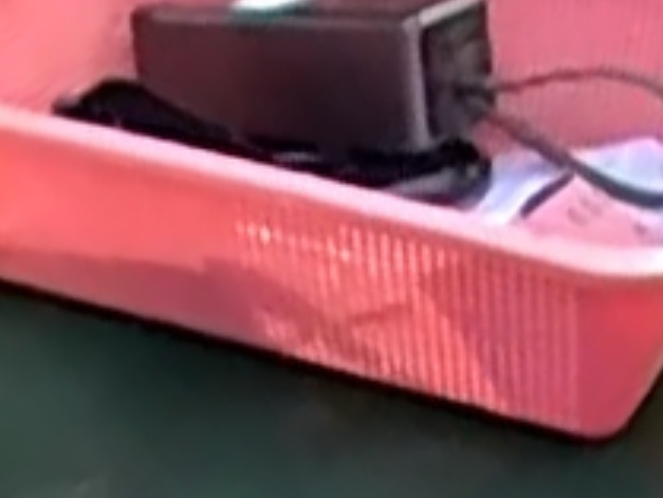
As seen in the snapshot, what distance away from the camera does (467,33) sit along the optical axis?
2.151 ft

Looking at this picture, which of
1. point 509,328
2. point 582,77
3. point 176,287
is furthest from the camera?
point 582,77

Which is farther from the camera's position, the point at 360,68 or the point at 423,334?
the point at 360,68

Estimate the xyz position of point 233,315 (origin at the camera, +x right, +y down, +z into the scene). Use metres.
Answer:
(-0.030, 0.020, 0.597)

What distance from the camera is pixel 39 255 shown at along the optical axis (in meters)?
0.618

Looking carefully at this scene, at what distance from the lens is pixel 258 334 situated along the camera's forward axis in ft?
1.961

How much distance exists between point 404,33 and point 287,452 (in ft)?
0.496

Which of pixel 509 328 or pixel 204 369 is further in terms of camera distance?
pixel 204 369

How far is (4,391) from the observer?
60.5 cm

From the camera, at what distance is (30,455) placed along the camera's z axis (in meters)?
0.575

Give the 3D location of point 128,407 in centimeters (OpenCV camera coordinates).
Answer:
(-6.1, 4.8, 59.6)

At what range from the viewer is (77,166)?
0.586 metres

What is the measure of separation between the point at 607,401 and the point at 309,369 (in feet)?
0.325

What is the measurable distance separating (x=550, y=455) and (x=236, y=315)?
105mm

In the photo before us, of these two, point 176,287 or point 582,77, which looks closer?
point 176,287

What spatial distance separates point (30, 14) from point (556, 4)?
198mm

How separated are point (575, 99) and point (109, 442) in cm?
21.7

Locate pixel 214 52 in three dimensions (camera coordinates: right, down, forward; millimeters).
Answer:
(-41, -70, 694)

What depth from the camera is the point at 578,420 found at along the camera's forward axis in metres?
0.558

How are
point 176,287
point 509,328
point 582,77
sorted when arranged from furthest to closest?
point 582,77
point 176,287
point 509,328

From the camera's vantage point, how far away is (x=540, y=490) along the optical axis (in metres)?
0.554

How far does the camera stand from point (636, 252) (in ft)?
1.756

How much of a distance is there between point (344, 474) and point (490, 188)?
0.144 m
